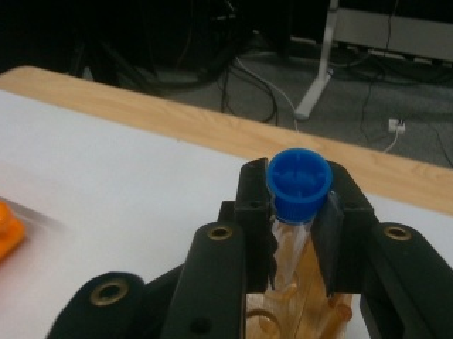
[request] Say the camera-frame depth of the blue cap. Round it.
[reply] 9 cm.
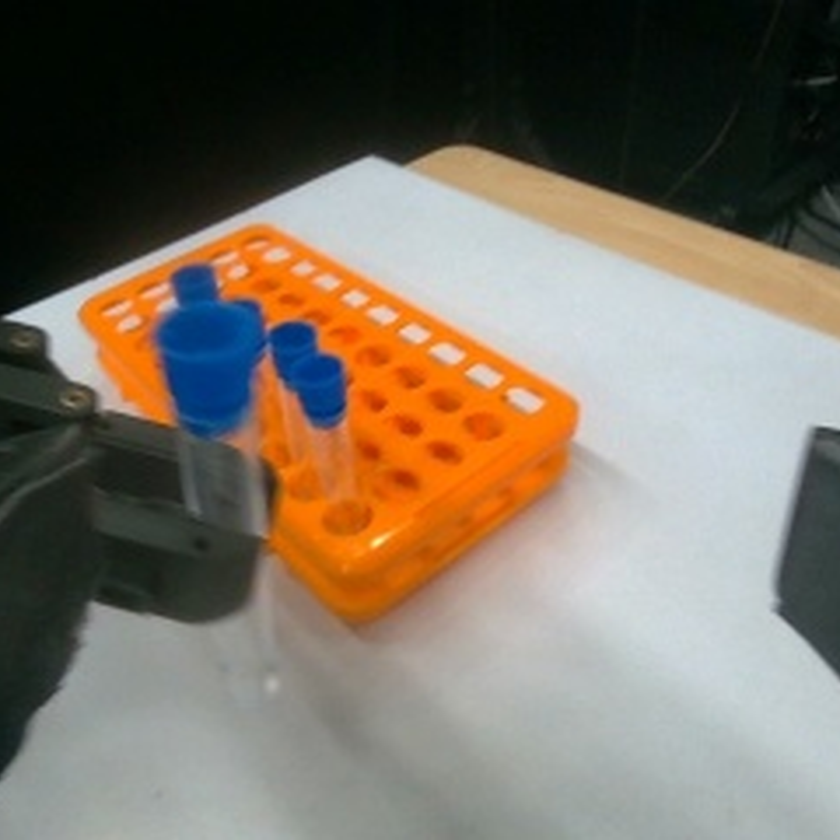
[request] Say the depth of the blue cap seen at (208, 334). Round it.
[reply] 13 cm.
